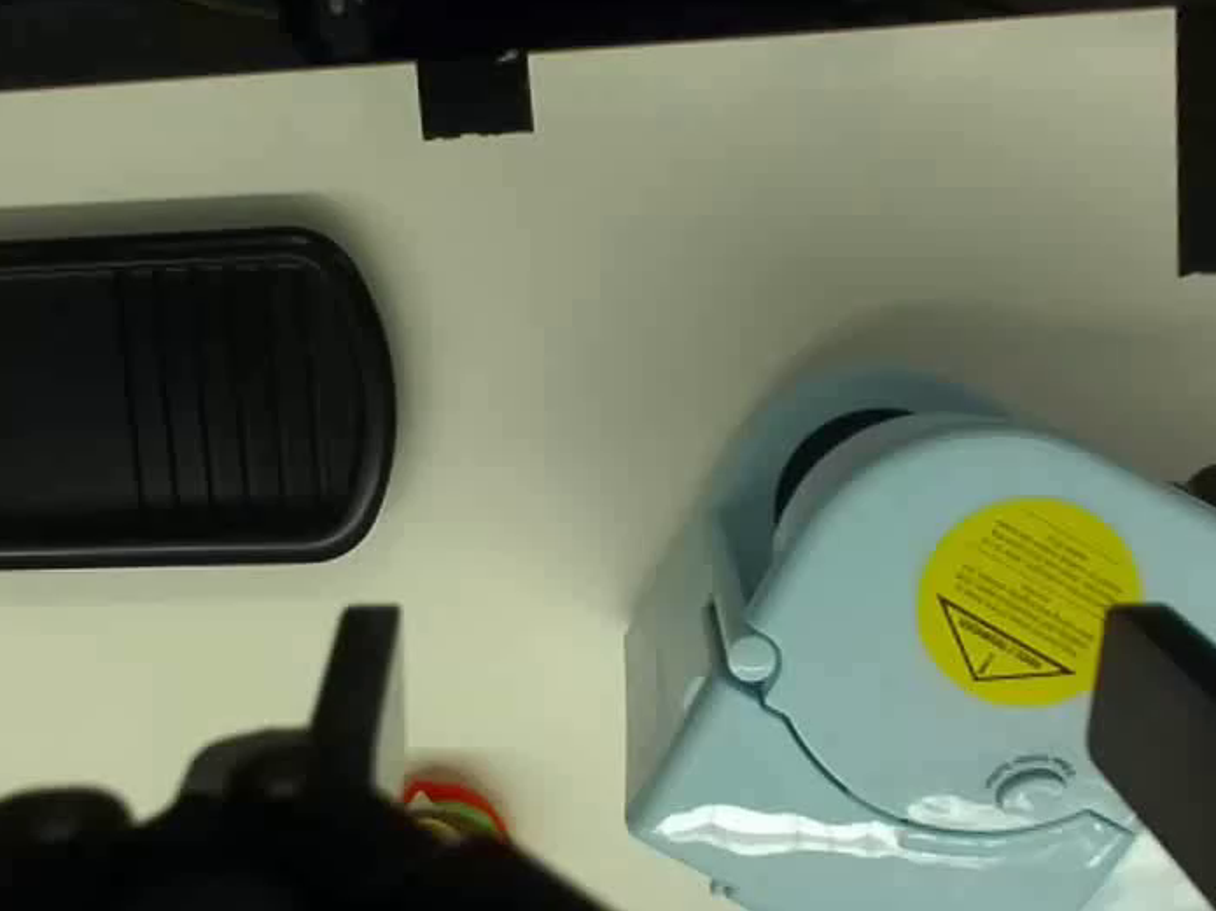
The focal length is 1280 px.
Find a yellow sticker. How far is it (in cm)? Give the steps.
Location: (1027, 574)
Opposite edges: (973, 693), (1074, 505)
Apparent size = sqrt((1074 - 973)^2 + (693 - 505)^2) = 213 px
Real size ≈ 6.5 cm
Distance = focal length * real size / apparent size = 1280 * 6.5 / 213 = 39.1 cm
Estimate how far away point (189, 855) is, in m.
0.11
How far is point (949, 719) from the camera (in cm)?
40.0
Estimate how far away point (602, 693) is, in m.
0.63
